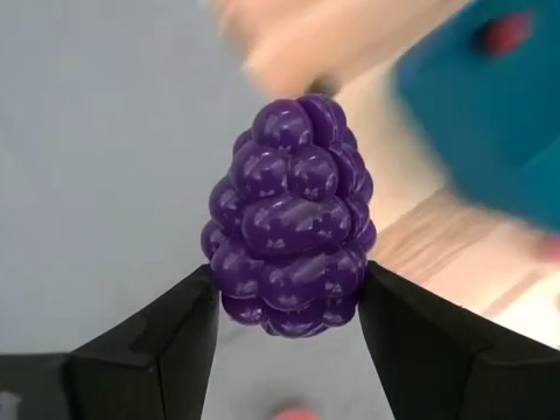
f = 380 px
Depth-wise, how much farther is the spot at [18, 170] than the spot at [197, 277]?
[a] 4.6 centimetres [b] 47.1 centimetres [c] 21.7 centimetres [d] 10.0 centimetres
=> d
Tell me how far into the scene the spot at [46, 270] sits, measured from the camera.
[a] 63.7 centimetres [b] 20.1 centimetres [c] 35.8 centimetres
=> b
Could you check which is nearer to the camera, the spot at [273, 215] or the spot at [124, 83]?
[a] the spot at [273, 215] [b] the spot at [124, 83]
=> a
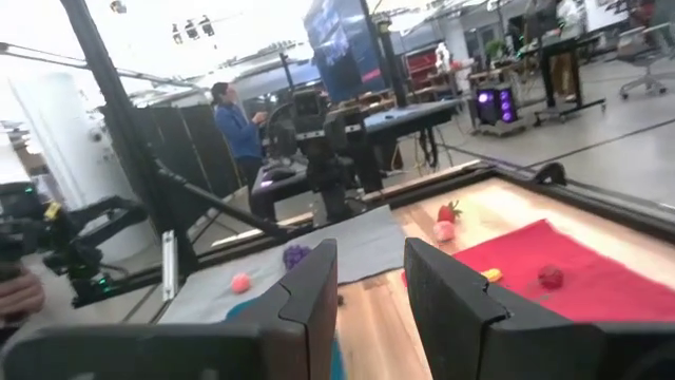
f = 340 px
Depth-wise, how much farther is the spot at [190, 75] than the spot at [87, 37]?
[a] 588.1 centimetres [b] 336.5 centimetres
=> b
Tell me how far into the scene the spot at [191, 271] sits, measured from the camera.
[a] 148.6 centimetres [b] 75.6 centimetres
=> b
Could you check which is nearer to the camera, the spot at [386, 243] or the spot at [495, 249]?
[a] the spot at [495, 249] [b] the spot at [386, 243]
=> a
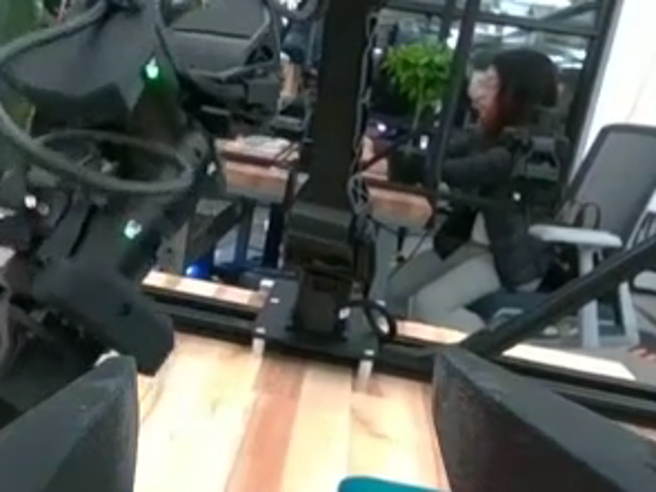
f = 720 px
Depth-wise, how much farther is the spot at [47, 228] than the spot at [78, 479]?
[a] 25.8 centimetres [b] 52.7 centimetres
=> a
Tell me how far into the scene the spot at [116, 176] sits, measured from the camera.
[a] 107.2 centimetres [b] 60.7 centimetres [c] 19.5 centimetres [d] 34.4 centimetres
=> d
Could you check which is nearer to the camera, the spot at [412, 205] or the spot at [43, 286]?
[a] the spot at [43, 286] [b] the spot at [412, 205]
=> a
